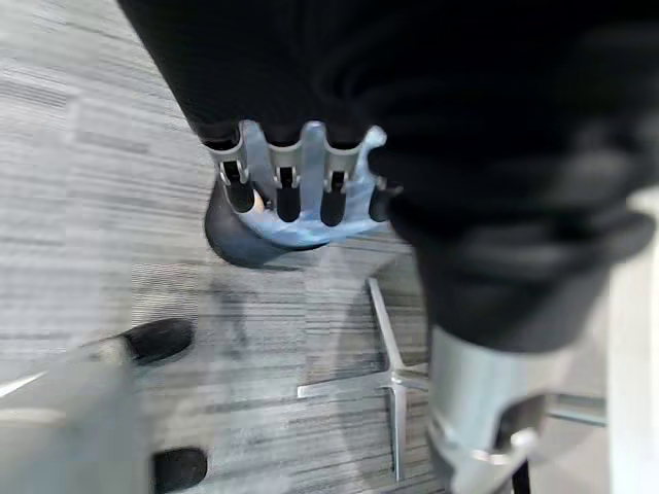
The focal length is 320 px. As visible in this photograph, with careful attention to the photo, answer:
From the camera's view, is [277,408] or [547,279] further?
[277,408]

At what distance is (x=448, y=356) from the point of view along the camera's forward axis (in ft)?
0.225

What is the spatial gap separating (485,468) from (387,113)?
0.265ft

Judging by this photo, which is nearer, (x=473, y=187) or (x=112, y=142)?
(x=473, y=187)

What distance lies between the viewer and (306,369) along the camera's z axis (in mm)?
667

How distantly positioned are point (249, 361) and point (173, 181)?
1.207 ft

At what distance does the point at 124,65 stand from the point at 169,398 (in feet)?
1.995

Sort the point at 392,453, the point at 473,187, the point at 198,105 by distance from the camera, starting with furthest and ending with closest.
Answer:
the point at 392,453 > the point at 198,105 > the point at 473,187

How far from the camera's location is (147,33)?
0.198 feet

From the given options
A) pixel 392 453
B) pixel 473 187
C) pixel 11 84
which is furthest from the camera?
pixel 392 453

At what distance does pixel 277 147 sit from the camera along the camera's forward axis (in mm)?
141

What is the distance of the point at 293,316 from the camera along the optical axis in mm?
671

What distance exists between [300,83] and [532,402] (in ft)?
0.263

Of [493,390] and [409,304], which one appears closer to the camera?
[493,390]

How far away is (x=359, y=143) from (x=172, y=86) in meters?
0.063

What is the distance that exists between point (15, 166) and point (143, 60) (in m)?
0.291

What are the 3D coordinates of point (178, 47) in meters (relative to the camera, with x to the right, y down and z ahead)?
(-0.030, -0.042, 0.062)

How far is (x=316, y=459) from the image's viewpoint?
652mm

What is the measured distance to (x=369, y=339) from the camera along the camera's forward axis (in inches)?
29.44

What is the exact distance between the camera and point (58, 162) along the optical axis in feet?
1.737

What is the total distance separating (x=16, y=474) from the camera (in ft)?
0.527

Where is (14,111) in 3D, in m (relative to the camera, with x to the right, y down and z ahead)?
(-0.518, -0.250, 0.513)

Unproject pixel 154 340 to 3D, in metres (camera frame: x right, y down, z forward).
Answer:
(-0.294, 0.121, 0.527)
